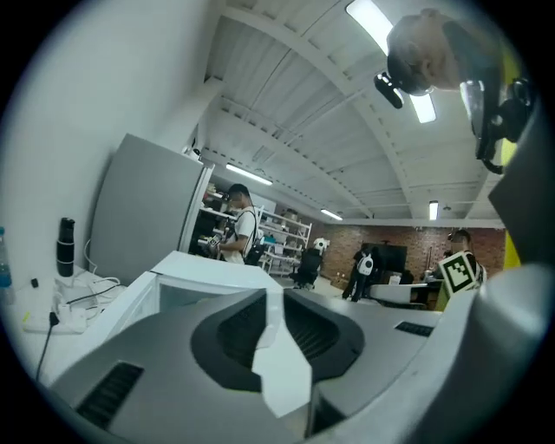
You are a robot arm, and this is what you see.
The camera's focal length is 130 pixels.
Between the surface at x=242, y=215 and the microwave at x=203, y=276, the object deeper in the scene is the surface at x=242, y=215.
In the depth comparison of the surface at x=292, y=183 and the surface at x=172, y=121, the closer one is the surface at x=172, y=121.
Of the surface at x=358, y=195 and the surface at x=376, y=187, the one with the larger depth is the surface at x=358, y=195.
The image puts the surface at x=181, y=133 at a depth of 0.96 m.
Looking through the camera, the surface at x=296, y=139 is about 2.06 m away.
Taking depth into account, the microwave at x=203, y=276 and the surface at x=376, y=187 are 3.70 m apart.
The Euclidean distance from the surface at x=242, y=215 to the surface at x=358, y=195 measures 3.54 m.
